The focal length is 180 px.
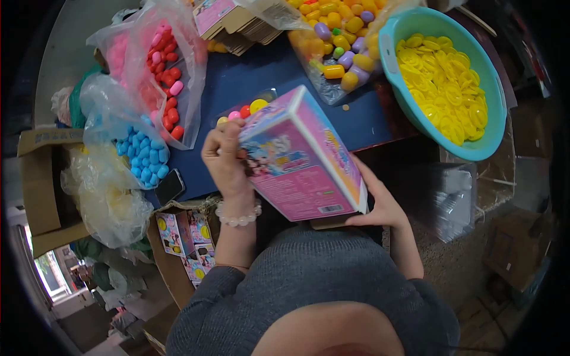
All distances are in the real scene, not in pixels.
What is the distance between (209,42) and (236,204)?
0.464 meters

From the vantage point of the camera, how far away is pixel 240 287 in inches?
8.87

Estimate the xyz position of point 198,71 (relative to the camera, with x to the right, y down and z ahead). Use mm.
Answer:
(-220, -259, 386)

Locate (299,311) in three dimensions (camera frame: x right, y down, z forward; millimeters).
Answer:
(18, 168, 173)

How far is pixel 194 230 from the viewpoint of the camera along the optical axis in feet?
2.078

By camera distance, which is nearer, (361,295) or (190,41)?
(361,295)

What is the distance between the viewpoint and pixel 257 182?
26.4cm

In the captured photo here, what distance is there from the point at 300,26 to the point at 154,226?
0.798 meters

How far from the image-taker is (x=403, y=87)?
22.7cm

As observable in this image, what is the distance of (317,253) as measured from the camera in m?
0.251

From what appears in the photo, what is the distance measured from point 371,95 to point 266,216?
16.85 inches

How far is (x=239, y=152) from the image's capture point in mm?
225

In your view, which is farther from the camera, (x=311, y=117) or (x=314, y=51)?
(x=314, y=51)

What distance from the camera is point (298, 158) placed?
0.205 m

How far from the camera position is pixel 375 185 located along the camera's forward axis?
0.283 meters

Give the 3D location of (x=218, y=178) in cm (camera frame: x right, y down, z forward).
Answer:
(-8.8, 0.9, 23.8)

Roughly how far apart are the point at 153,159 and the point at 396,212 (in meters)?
0.642

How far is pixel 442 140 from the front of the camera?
22.1 centimetres

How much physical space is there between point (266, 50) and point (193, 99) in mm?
226

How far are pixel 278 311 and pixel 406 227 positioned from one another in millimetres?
265
